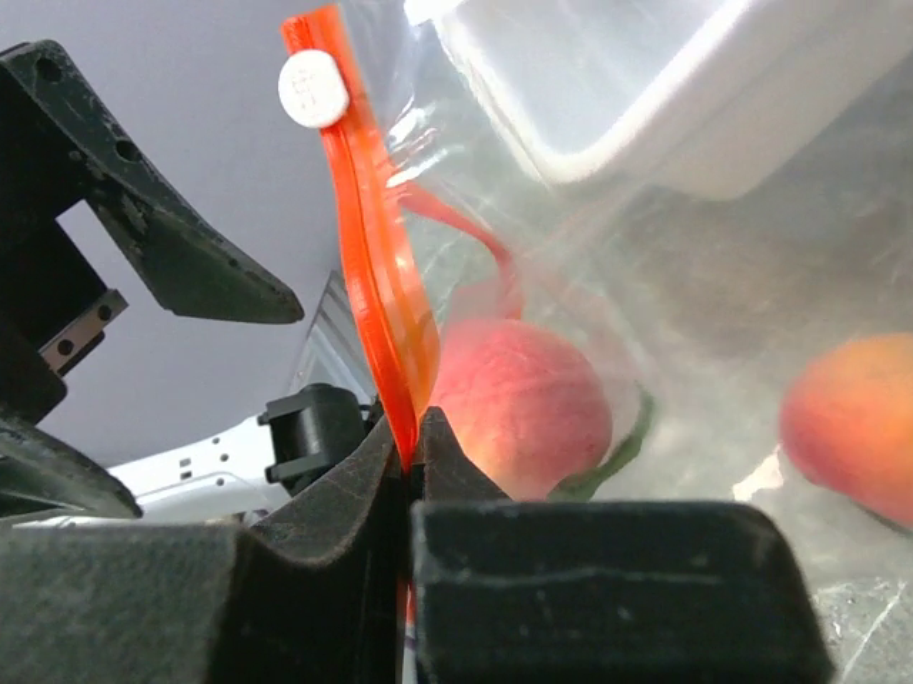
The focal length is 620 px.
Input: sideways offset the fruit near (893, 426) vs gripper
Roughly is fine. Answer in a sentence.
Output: The horizontal offset in the image from the tool tip to the fruit near (893, 426) is 210 mm right.
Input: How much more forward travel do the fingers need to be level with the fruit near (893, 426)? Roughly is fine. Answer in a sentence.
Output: The along-axis distance from the fingertips to the fruit near (893, 426) works out to 67 mm.
